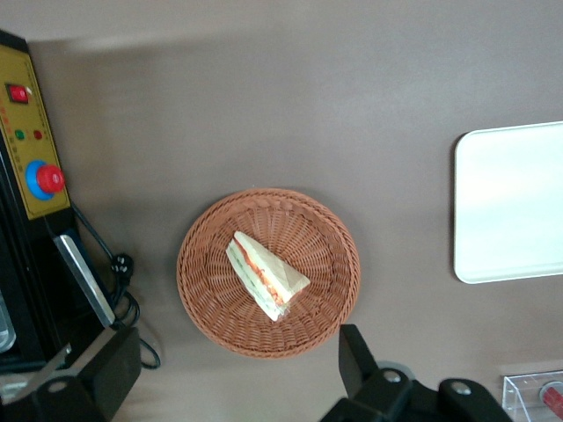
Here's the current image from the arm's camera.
Operator: The basket at (288, 221) is bigger than the sandwich in real life: false or true?
Robot: True.
Operator: At the same range, which of the basket at (288, 221) or the sandwich would return fewer points to a depth camera?
Robot: The sandwich.
